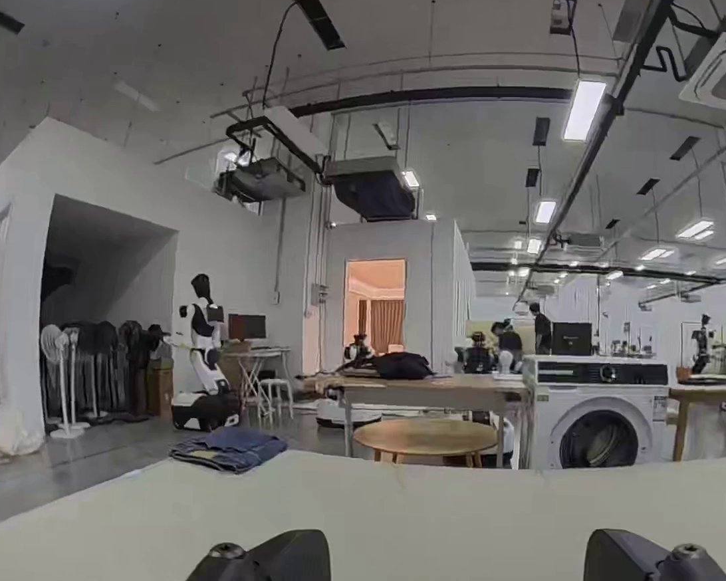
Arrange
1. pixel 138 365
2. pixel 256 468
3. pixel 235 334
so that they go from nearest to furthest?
pixel 256 468
pixel 138 365
pixel 235 334

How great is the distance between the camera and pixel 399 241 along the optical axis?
6.798 meters

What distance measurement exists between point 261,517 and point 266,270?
20.526 feet

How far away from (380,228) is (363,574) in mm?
6719

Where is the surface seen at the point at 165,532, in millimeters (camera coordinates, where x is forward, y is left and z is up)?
(511, 366, -380)

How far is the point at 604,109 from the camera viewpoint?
11.553 ft

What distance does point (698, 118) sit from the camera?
4624mm

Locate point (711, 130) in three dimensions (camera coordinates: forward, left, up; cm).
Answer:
(475.4, -623.4, 356.1)

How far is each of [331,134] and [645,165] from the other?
6.831m

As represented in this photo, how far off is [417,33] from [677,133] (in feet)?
17.240

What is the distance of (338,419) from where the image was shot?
12.543 feet

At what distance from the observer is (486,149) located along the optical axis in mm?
7826

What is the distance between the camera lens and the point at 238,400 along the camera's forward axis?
12.154 ft

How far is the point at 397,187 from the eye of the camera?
580.9 centimetres

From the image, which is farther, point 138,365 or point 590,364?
point 138,365

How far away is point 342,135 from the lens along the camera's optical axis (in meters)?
6.821

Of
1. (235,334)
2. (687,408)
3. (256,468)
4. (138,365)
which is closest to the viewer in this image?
(256,468)

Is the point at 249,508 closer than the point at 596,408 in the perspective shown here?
Yes

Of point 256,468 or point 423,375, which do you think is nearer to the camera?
point 256,468

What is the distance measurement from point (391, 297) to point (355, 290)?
76.0 centimetres

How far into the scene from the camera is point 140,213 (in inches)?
167.89

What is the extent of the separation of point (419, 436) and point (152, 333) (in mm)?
3589

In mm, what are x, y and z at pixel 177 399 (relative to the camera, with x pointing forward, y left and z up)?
(3517, 1927, -1001)
